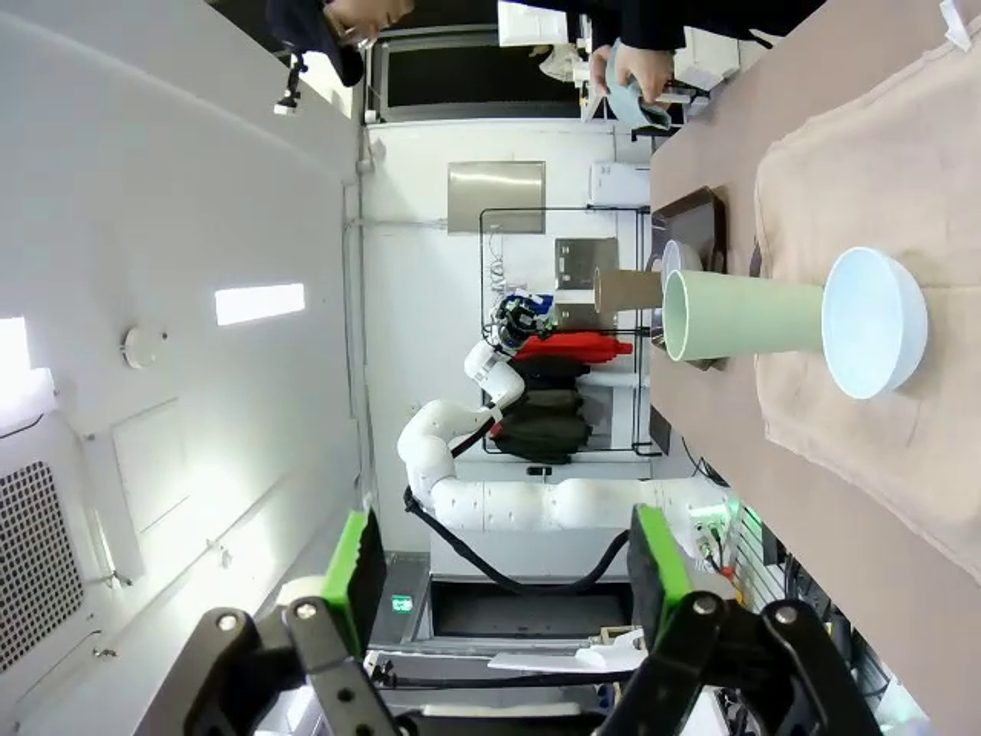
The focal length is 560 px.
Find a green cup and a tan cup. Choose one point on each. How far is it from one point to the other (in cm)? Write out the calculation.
Green cup: at (721, 315), depth: about 46.1 cm
Tan cup: at (618, 290), depth: about 99.1 cm
Offset in the image plane: about 10.9 cm
Depth offset = 99.1 - 46.1 = 53.0 cm
Straight-line distance = sqrt(offset in the image plane^2 + depth offset^2) = sqrt(10.9^2 + 53.0^2) = 54.1 cm
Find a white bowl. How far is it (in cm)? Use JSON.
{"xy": [874, 305], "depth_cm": 34.9}
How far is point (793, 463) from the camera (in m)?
0.56
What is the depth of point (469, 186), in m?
4.45
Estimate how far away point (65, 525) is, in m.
1.38
